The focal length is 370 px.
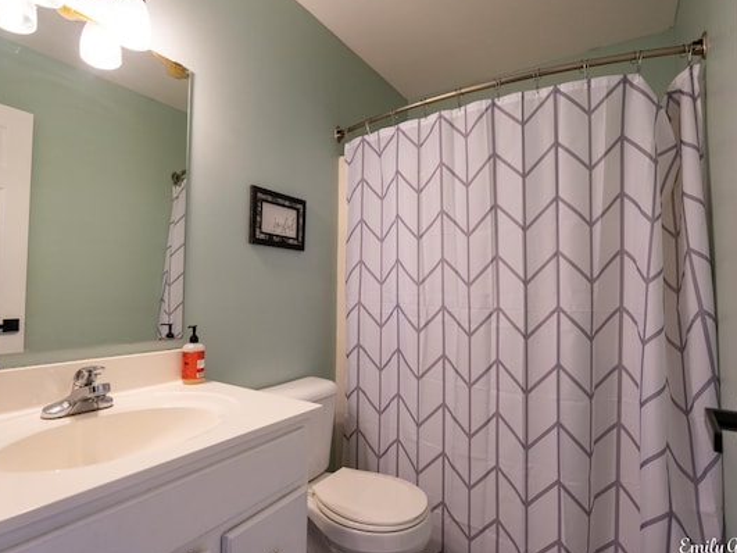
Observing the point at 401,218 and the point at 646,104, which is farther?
the point at 401,218

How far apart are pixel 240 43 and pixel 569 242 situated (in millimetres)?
1441

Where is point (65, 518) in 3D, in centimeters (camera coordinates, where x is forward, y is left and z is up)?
(53, 44, -35)

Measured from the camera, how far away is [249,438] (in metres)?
0.78

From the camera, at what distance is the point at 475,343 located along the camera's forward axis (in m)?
1.45

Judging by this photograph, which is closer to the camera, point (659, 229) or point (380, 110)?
point (659, 229)

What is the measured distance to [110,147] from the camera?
42.3 inches

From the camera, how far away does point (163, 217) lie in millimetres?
1185

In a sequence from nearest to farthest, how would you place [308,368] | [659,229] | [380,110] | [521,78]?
[659,229] < [521,78] < [308,368] < [380,110]

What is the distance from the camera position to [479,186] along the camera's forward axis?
1443mm

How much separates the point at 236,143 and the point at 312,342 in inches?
36.3

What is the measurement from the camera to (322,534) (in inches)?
49.7

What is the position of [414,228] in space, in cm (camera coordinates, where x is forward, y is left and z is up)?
(160, -20, 21)

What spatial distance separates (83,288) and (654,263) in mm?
1686

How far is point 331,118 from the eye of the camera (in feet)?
6.17

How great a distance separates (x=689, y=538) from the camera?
1088 millimetres

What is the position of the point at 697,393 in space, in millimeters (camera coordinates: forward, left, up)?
(1078, -950, -339)

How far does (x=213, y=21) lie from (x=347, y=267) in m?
1.10

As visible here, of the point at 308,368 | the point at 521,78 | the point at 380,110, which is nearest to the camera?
the point at 521,78

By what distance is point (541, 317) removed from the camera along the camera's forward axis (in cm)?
132

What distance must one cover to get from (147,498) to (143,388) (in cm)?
57

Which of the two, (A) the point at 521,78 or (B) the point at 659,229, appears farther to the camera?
(A) the point at 521,78

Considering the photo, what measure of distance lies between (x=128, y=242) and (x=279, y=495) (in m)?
0.85
